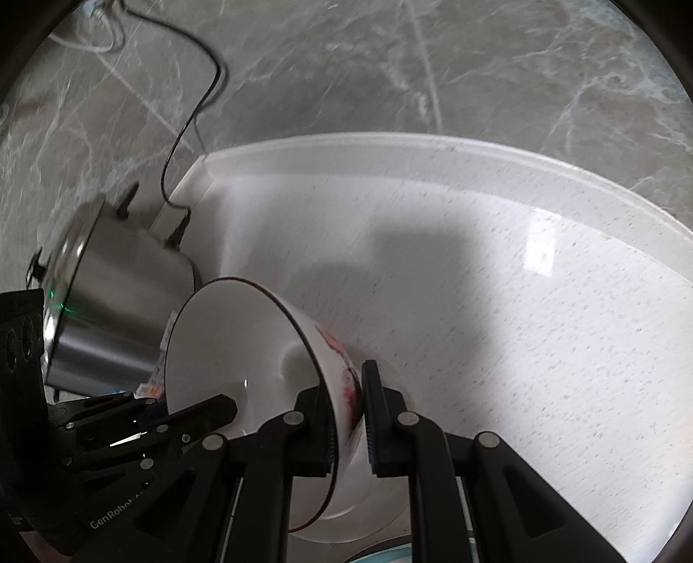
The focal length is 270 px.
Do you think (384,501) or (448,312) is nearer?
(384,501)

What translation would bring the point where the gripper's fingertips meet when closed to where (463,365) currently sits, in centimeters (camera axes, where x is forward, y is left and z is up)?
(6.8, -9.4, -1.8)

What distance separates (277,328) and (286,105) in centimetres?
26.8

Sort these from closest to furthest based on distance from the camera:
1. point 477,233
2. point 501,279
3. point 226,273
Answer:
point 501,279, point 477,233, point 226,273

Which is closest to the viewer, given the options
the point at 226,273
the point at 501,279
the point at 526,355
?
the point at 526,355

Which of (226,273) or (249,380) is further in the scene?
(226,273)

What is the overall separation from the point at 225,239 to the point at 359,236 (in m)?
0.221

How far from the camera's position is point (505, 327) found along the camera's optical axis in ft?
0.640

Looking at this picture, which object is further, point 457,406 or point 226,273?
point 226,273

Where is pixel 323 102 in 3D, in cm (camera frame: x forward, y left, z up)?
(23.2, 2.6, 21.5)

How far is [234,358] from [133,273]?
173mm

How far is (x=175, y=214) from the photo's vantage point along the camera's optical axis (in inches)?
14.34

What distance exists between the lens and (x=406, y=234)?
10.35 inches

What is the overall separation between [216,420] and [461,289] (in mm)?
221

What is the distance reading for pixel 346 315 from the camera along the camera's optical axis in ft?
0.829

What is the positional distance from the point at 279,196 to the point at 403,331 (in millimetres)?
269

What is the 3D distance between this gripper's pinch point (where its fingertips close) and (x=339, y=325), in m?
0.122

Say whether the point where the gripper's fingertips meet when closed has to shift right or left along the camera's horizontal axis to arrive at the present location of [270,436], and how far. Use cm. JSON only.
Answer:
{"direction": "left", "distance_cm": 2.3}

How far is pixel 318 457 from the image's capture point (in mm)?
63

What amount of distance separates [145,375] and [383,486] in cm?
27.0

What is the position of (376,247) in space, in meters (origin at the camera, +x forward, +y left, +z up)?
(0.270, -0.030, 0.052)

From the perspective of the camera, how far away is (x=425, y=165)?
0.252 m

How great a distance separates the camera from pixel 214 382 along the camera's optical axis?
152 mm

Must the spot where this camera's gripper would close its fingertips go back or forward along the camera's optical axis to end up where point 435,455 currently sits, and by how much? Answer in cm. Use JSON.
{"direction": "back", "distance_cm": 7.1}

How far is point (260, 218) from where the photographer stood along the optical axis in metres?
0.357

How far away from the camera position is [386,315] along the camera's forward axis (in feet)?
0.781

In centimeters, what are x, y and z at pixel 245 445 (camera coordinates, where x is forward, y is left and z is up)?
(6.7, 3.1, -4.5)
